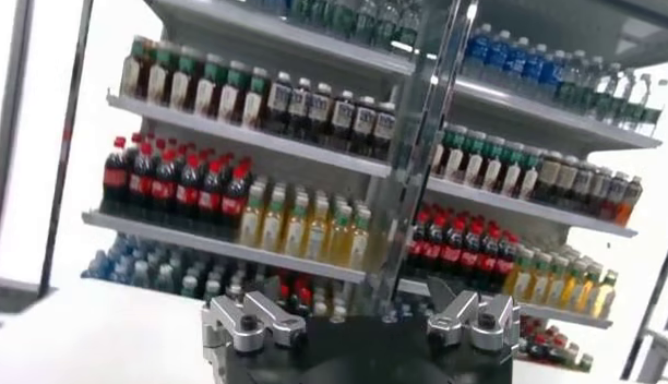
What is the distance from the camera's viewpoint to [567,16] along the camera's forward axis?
1.348 metres

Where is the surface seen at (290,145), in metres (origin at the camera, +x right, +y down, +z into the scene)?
(-0.134, -0.144, 1.129)

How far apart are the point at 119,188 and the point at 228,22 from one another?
62.1 cm

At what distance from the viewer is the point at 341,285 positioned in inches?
54.94

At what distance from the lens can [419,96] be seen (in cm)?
110.1

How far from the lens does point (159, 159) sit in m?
1.124

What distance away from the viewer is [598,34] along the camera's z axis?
140.5 centimetres

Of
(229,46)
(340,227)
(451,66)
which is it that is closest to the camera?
(451,66)

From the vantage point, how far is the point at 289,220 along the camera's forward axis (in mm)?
1173

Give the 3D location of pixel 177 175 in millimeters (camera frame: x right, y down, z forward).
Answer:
(-489, -53, 1123)

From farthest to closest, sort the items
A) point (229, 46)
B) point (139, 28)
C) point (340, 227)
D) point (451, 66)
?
point (139, 28) > point (229, 46) > point (340, 227) > point (451, 66)

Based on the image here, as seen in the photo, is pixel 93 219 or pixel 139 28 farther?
pixel 139 28

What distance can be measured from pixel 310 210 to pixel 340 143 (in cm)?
24.3

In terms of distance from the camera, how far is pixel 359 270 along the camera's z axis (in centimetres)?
120.9

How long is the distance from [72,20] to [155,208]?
113.3 centimetres

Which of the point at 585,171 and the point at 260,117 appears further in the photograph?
the point at 585,171

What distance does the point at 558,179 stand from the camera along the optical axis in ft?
4.294

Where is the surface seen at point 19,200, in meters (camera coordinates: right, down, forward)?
(-1.466, 0.038, 1.661)

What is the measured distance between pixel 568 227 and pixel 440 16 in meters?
1.194

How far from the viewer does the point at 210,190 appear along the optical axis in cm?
112.6

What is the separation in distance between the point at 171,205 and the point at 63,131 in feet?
1.126

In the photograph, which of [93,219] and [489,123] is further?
[489,123]

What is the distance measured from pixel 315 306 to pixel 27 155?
1.517 meters
